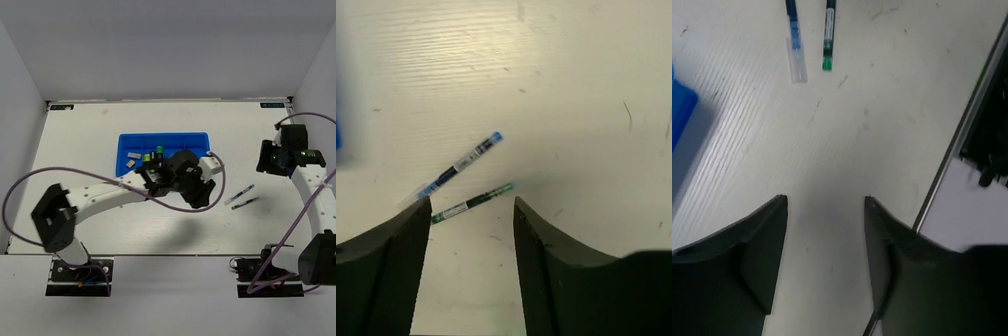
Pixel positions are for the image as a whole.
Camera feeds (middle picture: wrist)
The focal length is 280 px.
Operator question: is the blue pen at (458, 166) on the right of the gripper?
Nope
